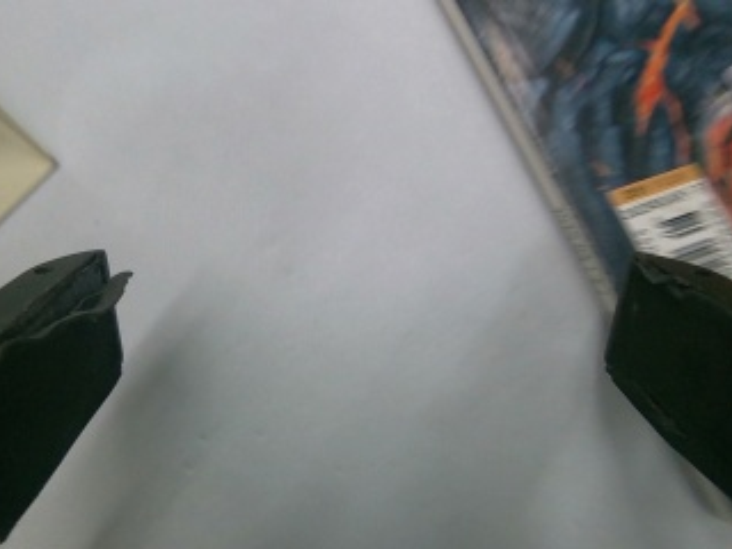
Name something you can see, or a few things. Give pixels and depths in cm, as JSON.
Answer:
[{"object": "magazine", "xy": [691, 138], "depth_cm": 12.0}]

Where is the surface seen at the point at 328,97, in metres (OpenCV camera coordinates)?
(-0.010, -0.045, 0.125)

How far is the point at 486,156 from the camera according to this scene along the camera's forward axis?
12.0 centimetres

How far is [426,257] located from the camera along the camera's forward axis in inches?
4.42

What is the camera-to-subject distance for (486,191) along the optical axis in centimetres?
11.7

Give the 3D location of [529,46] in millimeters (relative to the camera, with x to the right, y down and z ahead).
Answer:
(41, -58, 129)

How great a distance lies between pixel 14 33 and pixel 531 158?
0.464 ft

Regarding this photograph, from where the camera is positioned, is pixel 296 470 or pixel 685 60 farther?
pixel 685 60

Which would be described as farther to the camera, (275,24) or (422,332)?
(275,24)

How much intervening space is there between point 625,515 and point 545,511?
0.59 inches

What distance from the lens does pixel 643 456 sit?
0.10 meters

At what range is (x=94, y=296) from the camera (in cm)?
7.5

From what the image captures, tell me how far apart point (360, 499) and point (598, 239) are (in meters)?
0.08

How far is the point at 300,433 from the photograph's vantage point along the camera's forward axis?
0.328ft

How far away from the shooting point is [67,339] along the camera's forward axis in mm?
65

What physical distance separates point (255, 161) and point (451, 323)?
0.196 feet

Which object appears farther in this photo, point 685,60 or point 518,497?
point 685,60

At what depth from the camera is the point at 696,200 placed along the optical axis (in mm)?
116
